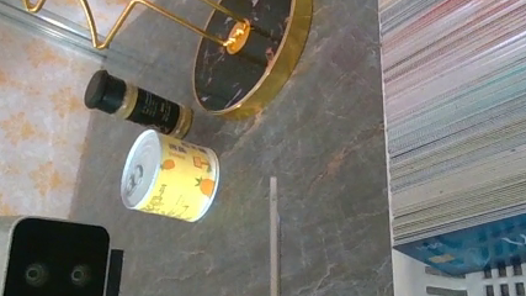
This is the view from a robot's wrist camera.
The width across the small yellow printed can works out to 93 millimeters.
